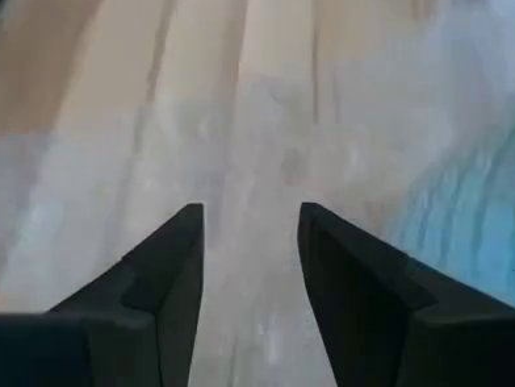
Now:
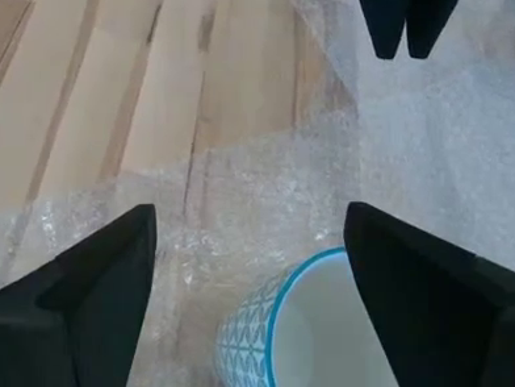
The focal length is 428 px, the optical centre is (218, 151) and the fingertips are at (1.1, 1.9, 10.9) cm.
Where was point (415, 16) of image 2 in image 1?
out of view
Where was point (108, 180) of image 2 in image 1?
[229, 82]
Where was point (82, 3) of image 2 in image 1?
out of view
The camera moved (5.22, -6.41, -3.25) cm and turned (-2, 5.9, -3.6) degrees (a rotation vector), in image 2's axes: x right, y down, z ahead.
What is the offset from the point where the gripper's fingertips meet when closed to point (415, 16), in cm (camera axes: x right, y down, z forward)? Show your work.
Same point in image 1: out of view, so can't triangulate
Depth by eye: about 23.6 cm
Right of the camera = (x - centre x) * depth / focal length = (415 - 218) * 23.6 / 428 = 10.9 cm
Down from the camera = (y - centre y) * depth / focal length = (16 - 151) * 23.6 / 428 = -7.4 cm
Offset = (right, down, depth) - fingertips = (10.9, -7.4, 23.6) - (1.1, 1.9, 10.9) = (9.8, -9.3, 12.7) cm
Between the fingers? no
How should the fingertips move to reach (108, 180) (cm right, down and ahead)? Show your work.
Same point in image 1: (229, 82)
Lens distortion: small
Corrected for the turn = (229, 82) rotated by (2, -5.9, 3.6) degrees = (190, 66)
Disparity in y = 66 - 180 = -114 px
Pixels from centre = 66 - 151 = -85 px
Depth = (focal length * move down - pixels from centre * move ahead) / disparity = (428 * (-6.41) - (-85) * (-3.25)) / (-114) = (-2743.48 - 276.25) / (-114) = -3019.73 / (-114) = 26.5 cm
Right of the camera = (x - centre x) * depth / focal length = (108 - 218) * 26.5 / 428 = -6.8 cm
Down from the camera = (y - centre y) * depth / focal length = (180 - 151) * 26.5 / 428 = 1.8 cm
Offset = (right, down, depth) - fingertips = (-6.8, 1.8, 26.5) - (1.1, 1.9, 10.9) = (-7.9, -0.1, 15.6) cm
Between the fingers? no
